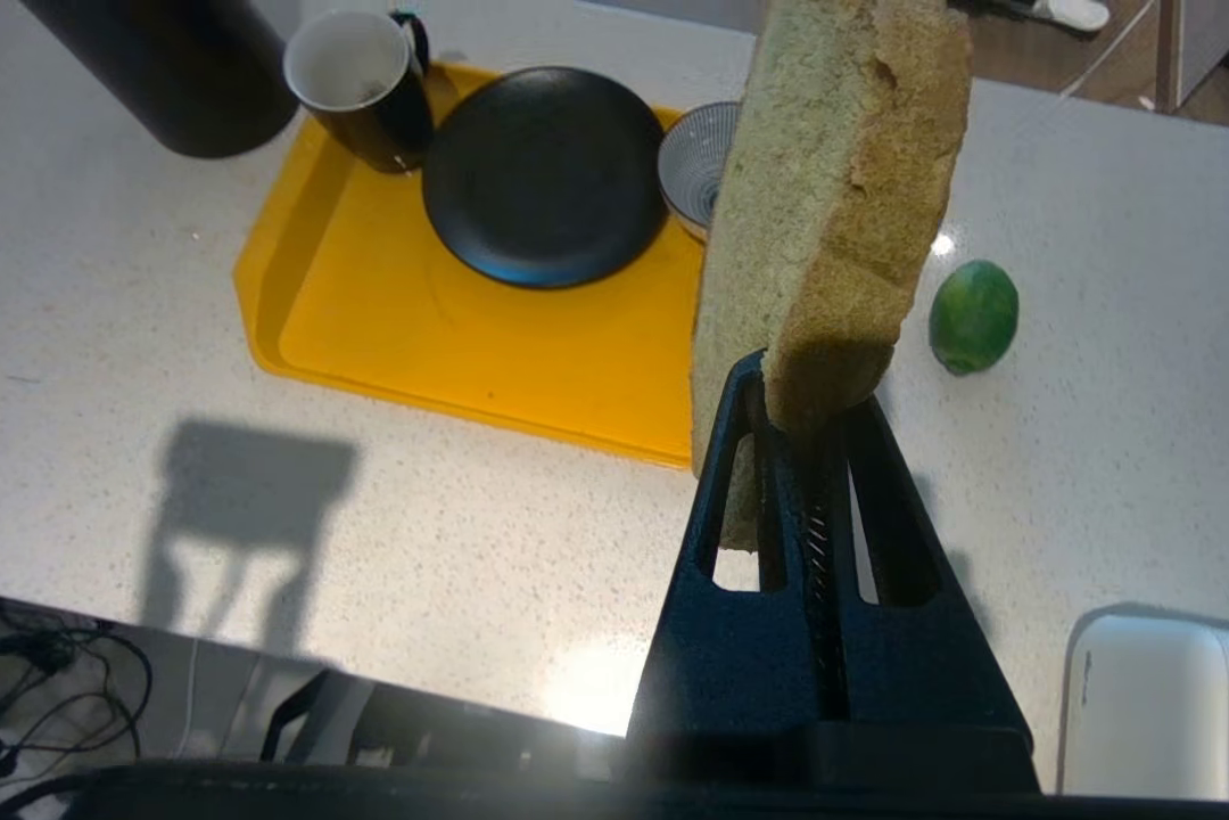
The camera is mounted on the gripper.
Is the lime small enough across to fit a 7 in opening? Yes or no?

yes

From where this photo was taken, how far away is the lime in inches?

21.0 in

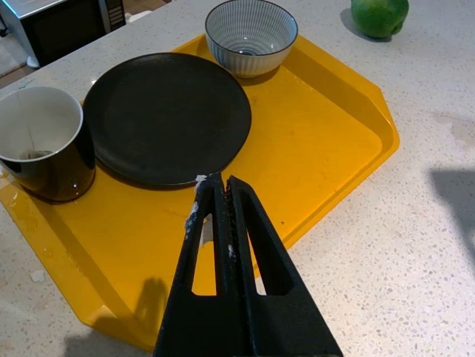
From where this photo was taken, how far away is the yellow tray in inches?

14.6 in

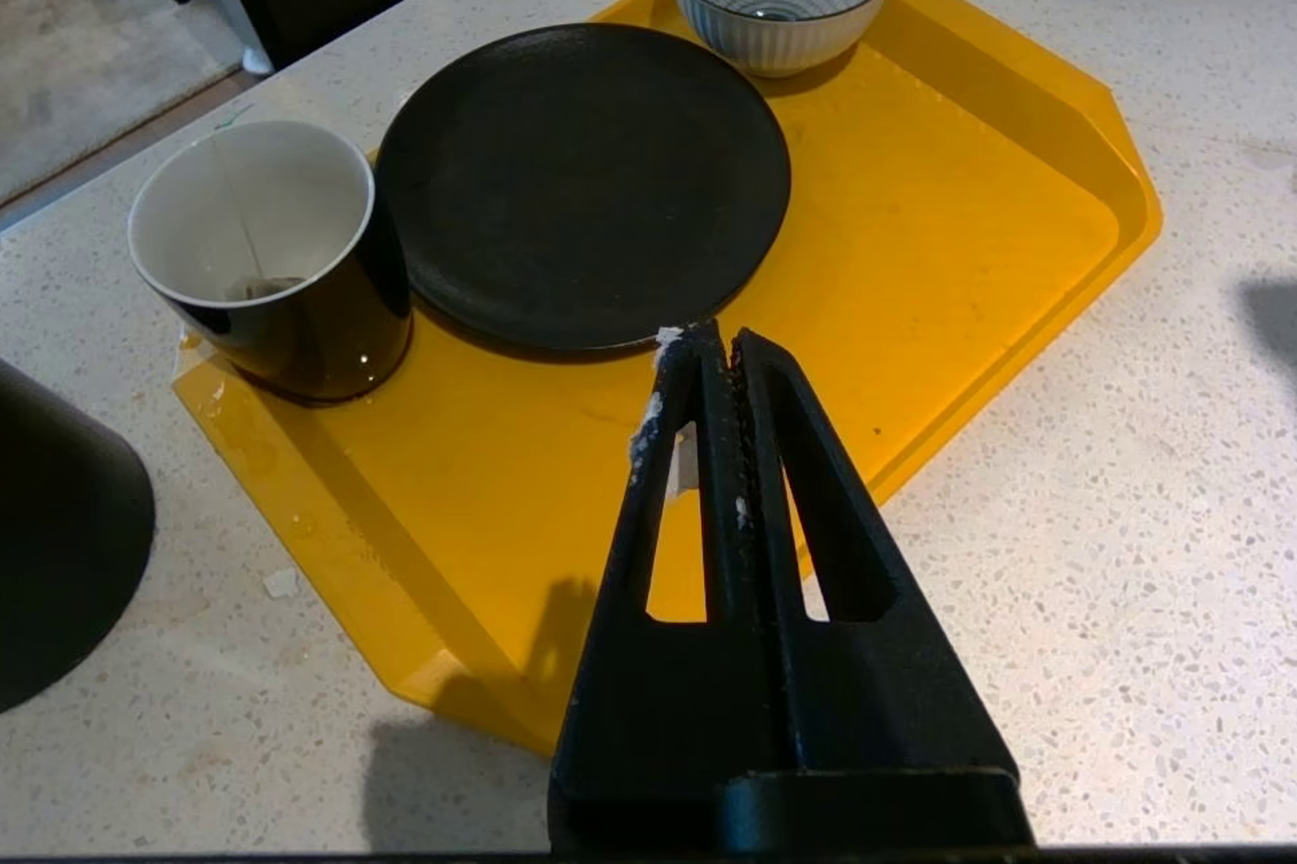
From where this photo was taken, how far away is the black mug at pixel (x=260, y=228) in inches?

14.5 in

